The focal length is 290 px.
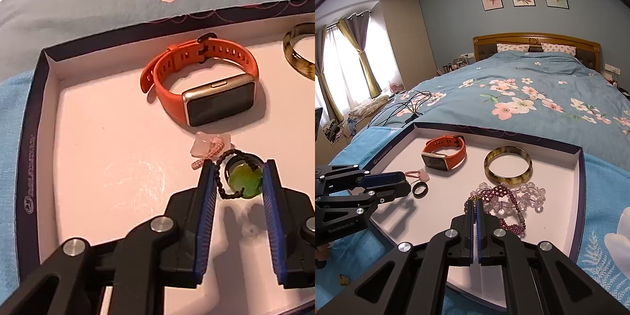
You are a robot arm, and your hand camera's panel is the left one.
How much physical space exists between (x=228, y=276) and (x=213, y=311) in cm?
1.9

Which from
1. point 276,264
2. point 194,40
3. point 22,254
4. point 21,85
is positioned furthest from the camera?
point 21,85

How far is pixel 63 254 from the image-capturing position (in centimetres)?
7.9

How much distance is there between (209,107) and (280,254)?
0.336 ft

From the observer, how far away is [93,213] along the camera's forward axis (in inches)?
6.11

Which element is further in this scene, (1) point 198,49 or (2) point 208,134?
(1) point 198,49

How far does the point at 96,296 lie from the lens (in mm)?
79

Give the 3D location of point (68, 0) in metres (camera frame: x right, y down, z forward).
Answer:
(-0.145, -0.216, 0.372)

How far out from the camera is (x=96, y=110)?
0.627 feet

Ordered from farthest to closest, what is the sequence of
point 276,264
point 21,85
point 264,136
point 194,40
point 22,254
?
1. point 21,85
2. point 194,40
3. point 264,136
4. point 22,254
5. point 276,264

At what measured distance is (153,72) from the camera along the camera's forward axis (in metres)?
0.174

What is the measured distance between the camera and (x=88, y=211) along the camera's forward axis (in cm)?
15.7

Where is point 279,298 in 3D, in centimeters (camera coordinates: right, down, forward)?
(5.0, 6.8, 11.5)

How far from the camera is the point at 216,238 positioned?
0.448 feet

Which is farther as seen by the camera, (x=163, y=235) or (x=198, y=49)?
(x=198, y=49)

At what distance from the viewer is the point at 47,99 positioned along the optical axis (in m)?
0.188

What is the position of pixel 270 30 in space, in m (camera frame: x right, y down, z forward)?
(0.084, -0.096, 0.193)

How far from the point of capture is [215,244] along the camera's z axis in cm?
13.5

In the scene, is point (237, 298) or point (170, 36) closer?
point (237, 298)

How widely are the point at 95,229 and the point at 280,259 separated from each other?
10.3 centimetres

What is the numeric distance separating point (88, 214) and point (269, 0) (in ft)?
1.201

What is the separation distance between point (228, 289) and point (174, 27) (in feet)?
0.546
